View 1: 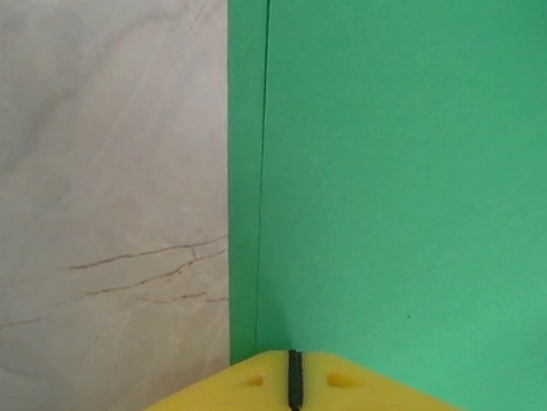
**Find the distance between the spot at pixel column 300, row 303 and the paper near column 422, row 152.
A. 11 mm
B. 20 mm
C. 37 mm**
C

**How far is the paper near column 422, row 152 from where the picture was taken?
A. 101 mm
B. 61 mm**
A

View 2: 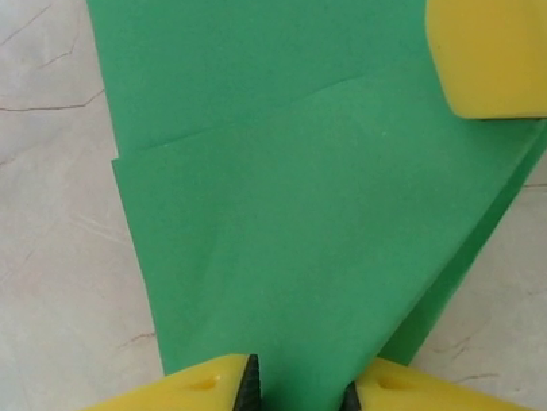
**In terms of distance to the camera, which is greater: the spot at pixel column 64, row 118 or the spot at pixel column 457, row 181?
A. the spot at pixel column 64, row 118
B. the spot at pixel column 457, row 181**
A

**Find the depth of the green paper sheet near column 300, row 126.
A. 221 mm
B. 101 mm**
B

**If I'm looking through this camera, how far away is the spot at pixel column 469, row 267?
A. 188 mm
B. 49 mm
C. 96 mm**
C

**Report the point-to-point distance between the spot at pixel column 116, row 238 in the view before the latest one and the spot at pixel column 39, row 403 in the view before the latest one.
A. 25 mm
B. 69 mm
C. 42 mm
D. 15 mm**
A

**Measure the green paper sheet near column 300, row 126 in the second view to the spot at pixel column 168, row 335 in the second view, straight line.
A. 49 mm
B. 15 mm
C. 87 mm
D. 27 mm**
A

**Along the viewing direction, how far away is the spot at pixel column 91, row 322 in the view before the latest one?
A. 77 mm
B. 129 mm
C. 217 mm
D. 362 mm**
A

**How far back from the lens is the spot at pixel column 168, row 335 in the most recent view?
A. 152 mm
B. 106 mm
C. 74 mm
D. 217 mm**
B

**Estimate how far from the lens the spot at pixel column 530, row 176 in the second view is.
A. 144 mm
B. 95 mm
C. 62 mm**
B

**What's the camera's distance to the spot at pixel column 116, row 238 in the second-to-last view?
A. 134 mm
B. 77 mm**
B

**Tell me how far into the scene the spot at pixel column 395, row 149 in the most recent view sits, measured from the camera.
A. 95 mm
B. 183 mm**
A

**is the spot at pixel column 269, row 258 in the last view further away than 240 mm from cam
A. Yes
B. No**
B

